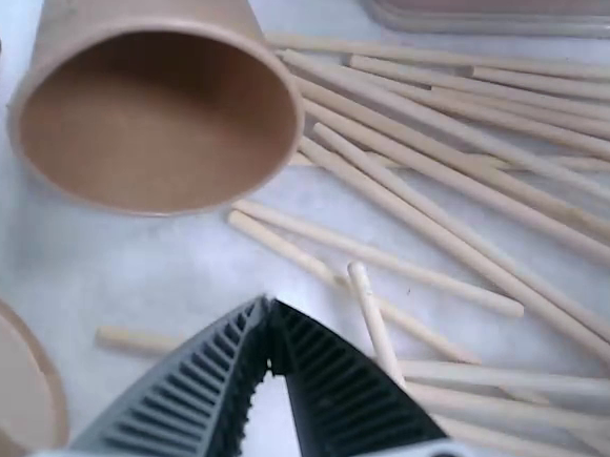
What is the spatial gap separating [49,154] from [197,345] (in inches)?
2.32

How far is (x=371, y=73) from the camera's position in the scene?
0.16 m

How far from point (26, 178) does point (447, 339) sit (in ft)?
0.47

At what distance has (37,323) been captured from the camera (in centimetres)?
14.5

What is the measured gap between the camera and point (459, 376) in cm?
14.0

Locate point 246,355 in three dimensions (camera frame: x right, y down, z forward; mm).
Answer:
(-13, 29, 110)

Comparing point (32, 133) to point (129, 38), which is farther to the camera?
point (129, 38)

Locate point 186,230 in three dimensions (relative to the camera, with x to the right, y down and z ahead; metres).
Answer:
(-0.038, 0.001, 0.151)

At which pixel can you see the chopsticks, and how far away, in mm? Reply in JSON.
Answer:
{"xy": [420, 199], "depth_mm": 152}

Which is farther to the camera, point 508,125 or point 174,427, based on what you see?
point 508,125

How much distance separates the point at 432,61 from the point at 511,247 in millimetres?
67

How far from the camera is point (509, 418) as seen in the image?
14.0 cm

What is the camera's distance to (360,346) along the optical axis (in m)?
0.14

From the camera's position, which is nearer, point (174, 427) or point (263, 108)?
point (174, 427)

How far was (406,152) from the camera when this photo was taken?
0.505 ft

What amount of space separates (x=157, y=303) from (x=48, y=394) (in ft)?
0.12

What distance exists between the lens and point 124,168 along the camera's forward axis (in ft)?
0.45

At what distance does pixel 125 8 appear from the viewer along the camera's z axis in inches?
3.52
